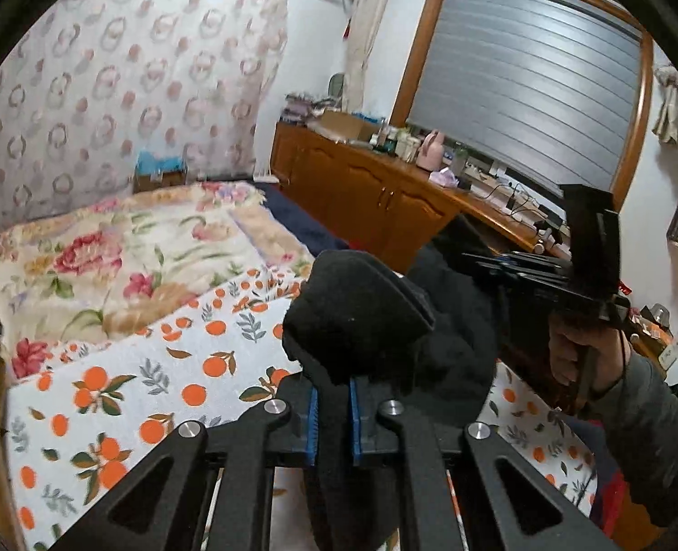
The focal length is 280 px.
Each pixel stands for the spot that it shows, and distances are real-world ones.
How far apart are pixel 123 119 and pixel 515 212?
229.8cm

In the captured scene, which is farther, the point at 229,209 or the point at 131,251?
the point at 229,209

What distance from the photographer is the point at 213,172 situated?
1.767 meters

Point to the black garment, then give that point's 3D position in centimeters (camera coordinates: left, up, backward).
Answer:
(378, 325), at (-1.5, -1.8, -10.1)

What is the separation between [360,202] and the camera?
151.5 cm

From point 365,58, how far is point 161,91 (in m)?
1.428

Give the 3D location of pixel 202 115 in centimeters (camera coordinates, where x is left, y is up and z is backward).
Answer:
(89.2, 106.8, -148.2)

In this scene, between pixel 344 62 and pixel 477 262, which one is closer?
pixel 477 262

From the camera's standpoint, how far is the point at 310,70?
177.9cm

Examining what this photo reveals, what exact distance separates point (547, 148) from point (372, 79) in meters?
1.305

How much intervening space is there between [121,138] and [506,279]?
196.9 cm

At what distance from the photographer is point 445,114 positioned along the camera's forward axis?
1.467 m

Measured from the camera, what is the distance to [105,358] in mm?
180

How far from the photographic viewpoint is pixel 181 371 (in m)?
0.203

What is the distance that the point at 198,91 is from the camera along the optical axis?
136.3cm

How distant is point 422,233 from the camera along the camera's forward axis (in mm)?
1286

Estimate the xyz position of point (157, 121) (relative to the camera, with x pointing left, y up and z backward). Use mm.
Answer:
(1130, 984, -1300)

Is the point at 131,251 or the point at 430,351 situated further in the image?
the point at 131,251

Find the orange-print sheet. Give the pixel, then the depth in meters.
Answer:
(129, 389), 0.170 meters
